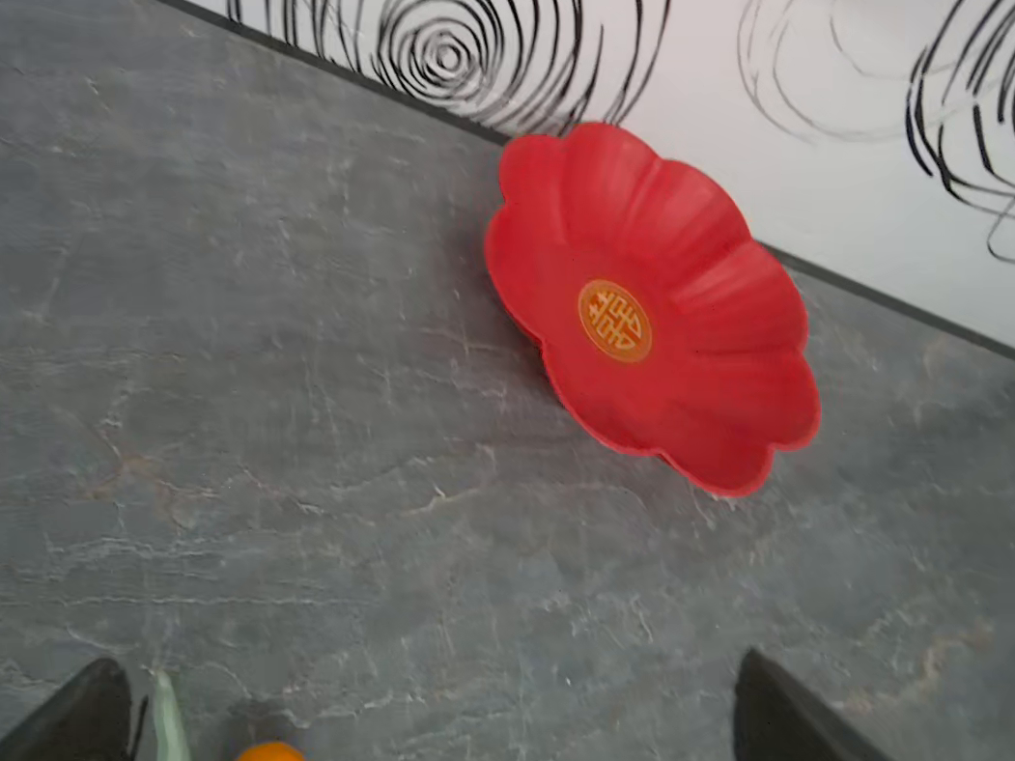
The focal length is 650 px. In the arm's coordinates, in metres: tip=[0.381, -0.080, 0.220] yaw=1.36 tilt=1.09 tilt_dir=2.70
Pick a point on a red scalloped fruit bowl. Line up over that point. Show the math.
Red scalloped fruit bowl: pixel (663, 313)
Going straight down, the gripper lands at: (219, 732)
Offset right in the picture ≈ 0.274 m
Offset up in the picture ≈ 0.252 m
Picture right, in the arm's axes = (cos(yaw), sin(yaw)) = (cos(1.36), sin(1.36)) = (0.209, 0.978)
Picture up, in the arm's axes = (-sin(yaw), cos(yaw)) = (-0.978, 0.209)
Move = offset right · picture right + offset up · picture up = 0.274 · (0.209, 0.978) + 0.252 · (-0.978, 0.209) = (-0.189, 0.321) m
Goal = tip + move = (0.381, -0.080) + (-0.189, 0.321) = (0.192, 0.241) m
Length of the move = √((-0.189)² + 0.321²) = 0.373 m
Already lined up (within 0.02 m)? 0.373 ≥ 0.02, so no
